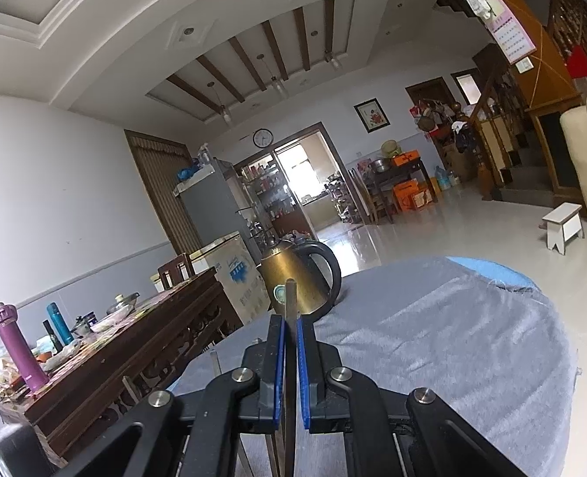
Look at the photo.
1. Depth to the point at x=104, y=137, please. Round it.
214 cm
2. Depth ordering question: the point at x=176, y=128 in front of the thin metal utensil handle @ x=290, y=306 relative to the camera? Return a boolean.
false
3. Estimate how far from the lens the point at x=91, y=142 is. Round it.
193 cm
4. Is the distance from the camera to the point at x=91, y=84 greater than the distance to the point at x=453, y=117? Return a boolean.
false
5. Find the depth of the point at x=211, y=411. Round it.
6 cm
